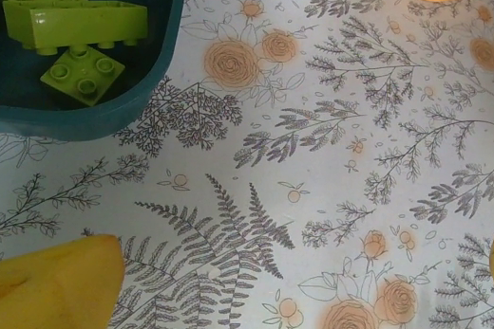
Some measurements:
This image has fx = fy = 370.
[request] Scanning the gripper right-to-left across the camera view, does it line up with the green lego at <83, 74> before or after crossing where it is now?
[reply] after
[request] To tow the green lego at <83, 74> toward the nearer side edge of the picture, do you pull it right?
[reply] no
